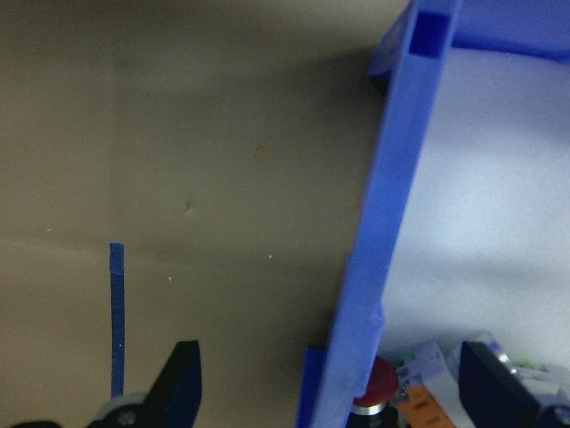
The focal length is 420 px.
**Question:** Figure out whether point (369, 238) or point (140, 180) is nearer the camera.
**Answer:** point (369, 238)

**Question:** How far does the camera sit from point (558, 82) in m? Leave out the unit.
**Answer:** 0.231

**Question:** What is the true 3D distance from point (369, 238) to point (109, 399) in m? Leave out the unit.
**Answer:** 0.283

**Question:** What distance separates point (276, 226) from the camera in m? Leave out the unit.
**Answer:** 0.270

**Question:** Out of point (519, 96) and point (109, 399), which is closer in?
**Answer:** point (519, 96)

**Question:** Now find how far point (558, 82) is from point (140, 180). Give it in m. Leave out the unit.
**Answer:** 0.251

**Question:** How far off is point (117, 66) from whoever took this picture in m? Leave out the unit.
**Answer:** 0.257

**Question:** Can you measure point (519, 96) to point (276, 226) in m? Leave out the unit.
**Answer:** 0.158

